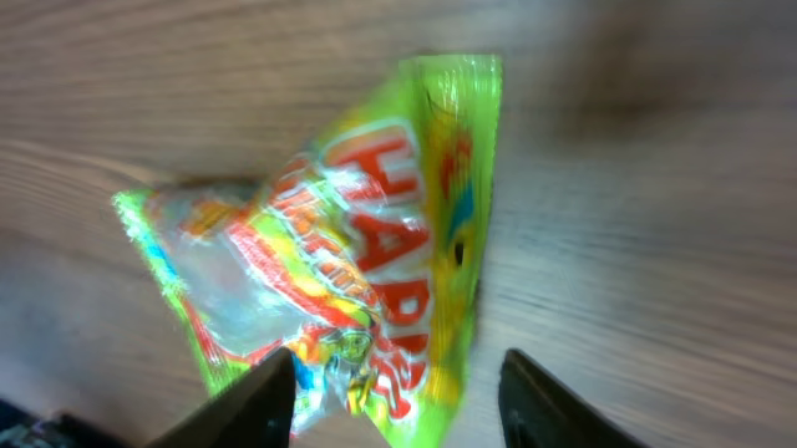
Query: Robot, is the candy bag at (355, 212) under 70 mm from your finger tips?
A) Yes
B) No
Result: A
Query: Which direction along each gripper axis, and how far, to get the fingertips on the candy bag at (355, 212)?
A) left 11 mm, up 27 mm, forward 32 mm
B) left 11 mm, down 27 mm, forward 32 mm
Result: A
